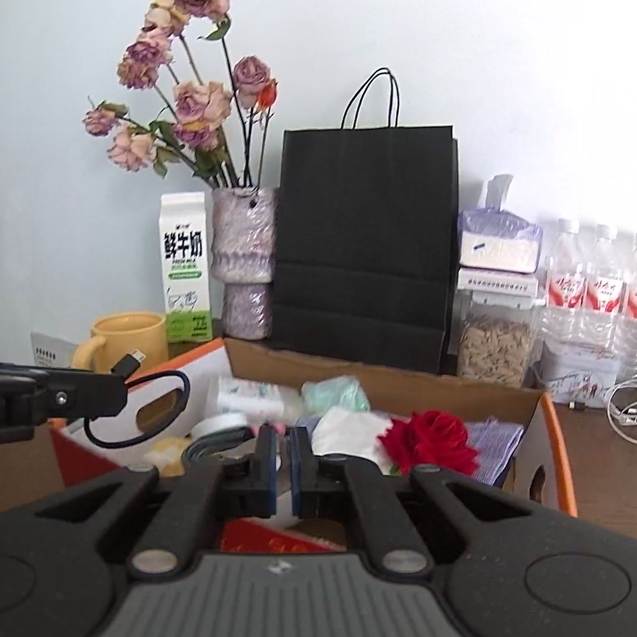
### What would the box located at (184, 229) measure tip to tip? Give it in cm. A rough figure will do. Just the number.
24

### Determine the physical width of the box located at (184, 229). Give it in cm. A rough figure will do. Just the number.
7

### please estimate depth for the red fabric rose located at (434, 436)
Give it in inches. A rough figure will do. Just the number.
9

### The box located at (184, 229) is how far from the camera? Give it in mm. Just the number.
616

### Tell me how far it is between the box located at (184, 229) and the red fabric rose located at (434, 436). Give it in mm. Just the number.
510

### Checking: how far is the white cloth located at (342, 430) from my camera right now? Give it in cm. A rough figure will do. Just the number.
27

